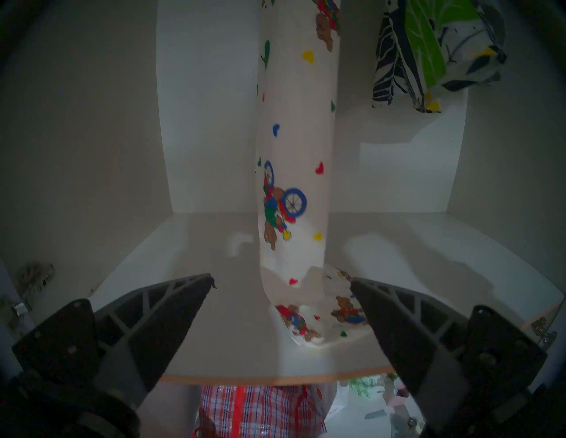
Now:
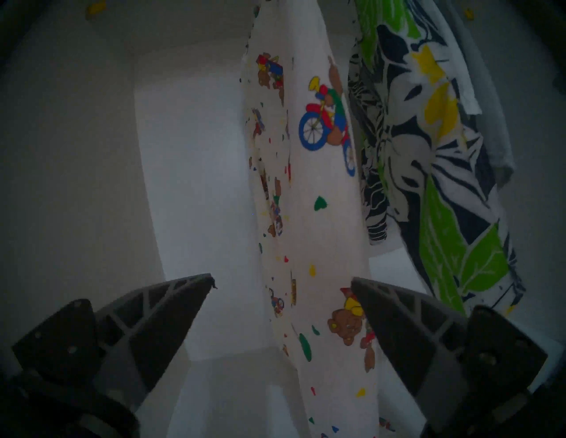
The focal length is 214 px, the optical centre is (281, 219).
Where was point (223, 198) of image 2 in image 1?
[231, 43]
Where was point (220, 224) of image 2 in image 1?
[223, 69]
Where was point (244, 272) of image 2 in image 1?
[240, 126]
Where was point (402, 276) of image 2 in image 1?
[400, 174]
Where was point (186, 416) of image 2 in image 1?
[155, 250]
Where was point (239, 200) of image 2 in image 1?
[247, 46]
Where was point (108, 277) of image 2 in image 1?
[105, 79]
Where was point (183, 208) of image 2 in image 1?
[189, 48]
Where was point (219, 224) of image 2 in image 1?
[222, 69]
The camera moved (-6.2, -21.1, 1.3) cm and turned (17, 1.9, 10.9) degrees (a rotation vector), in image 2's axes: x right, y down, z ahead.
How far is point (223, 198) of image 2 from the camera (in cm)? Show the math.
Same point in image 1: (231, 43)
Lens distortion: too large to triangulate
Estimated depth ≈ 60.2 cm
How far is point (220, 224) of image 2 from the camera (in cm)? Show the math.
Same point in image 1: (223, 69)
Lens distortion: too large to triangulate
Estimated depth ≈ 60.9 cm
